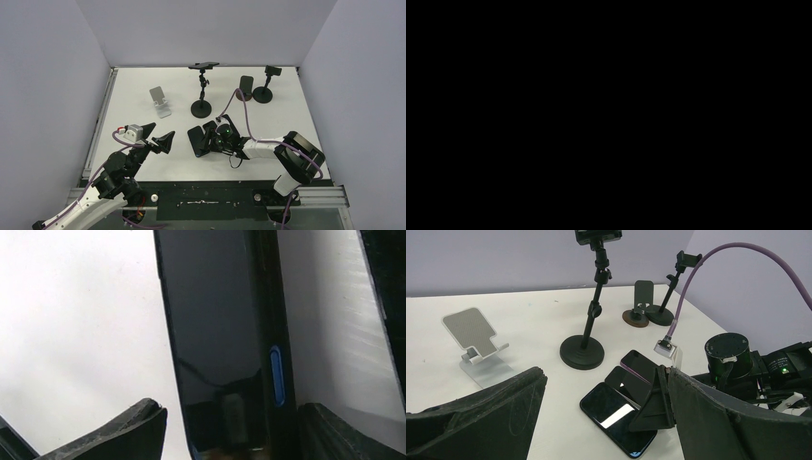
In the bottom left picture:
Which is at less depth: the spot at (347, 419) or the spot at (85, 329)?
spot at (347, 419)
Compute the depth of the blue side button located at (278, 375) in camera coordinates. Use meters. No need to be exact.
0.12
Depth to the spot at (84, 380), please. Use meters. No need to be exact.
0.27
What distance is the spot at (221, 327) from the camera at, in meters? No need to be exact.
0.13
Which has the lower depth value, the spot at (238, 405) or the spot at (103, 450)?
spot at (103, 450)
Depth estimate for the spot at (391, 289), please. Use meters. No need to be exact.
0.11
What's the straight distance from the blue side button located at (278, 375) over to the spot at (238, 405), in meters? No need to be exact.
0.02
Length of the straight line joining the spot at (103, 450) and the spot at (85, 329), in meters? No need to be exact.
0.17
